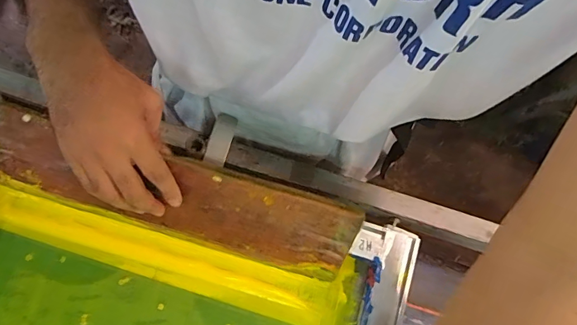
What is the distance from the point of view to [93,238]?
0.437 m

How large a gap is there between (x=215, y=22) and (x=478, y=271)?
268 mm

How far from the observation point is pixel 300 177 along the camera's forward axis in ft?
1.653

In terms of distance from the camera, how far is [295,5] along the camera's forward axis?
27.5 centimetres

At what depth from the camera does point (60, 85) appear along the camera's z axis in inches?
12.96

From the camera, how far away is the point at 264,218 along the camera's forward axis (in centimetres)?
40.3

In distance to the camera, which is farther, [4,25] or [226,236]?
[4,25]

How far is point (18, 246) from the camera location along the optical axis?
0.428 meters

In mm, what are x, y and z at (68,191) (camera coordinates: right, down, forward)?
(-236, 31, 418)

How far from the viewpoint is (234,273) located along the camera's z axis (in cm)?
44.9

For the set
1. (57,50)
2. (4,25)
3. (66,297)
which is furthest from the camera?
(4,25)

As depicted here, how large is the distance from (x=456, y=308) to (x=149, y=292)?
11.95 inches

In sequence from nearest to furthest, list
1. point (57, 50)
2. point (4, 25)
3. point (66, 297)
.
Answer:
point (57, 50) → point (66, 297) → point (4, 25)

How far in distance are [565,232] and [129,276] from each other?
1.291 feet

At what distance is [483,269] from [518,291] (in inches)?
1.35

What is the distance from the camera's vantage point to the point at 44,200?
432 millimetres

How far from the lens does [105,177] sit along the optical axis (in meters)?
0.346

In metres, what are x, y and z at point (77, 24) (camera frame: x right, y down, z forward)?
(-0.176, -0.114, 0.329)

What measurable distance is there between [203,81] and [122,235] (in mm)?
196

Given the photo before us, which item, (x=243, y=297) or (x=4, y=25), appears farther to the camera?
(x=4, y=25)

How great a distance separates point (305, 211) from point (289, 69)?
137 millimetres

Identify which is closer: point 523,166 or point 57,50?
point 57,50

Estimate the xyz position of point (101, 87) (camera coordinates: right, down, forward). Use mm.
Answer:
(-155, -62, 328)
